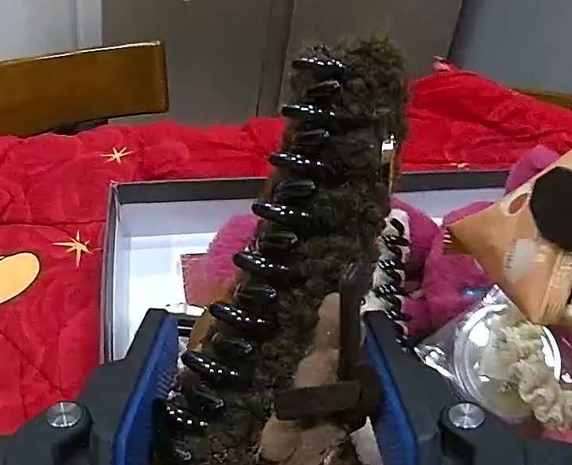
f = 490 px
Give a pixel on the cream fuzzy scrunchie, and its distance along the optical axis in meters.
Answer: [562, 370], 0.181m
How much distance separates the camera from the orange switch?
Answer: No orange switch visible
